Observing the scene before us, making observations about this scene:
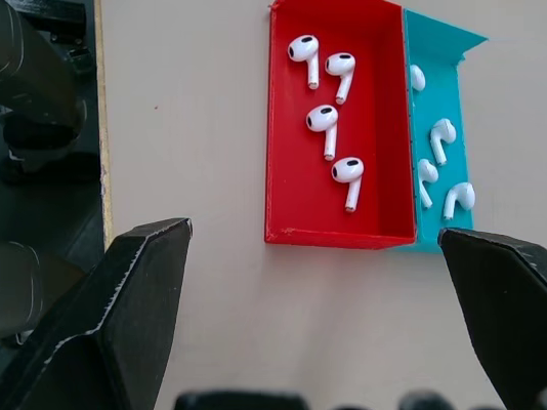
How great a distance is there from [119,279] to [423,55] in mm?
284

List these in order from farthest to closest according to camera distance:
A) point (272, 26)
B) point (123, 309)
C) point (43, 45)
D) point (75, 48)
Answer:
point (75, 48)
point (43, 45)
point (272, 26)
point (123, 309)

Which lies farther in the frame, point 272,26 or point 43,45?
point 43,45

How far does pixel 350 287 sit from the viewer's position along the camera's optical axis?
227 millimetres

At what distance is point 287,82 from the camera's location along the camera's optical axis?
0.240 m

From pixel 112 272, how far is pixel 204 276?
13.8cm

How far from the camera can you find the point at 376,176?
0.247m

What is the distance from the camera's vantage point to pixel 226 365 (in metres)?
0.195

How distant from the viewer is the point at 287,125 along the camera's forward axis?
0.234 metres

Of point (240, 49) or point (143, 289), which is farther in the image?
point (240, 49)

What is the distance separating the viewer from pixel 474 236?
85mm

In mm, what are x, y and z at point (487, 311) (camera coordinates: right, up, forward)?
(44, -22, 81)

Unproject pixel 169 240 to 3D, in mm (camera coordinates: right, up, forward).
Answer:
(-22, -7, 86)

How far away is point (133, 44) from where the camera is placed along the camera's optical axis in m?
0.216

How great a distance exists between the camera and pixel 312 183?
231mm

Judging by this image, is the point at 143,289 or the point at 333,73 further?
the point at 333,73

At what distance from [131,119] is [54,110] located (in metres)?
0.388

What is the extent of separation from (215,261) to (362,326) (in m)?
0.090

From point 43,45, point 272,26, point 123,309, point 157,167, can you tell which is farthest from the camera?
point 43,45

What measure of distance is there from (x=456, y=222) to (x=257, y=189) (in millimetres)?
135

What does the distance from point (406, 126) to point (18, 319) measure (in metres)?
0.344

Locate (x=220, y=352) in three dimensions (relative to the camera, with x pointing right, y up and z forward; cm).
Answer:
(-2.5, -7.1, 19.5)

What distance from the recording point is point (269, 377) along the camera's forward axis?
200 mm
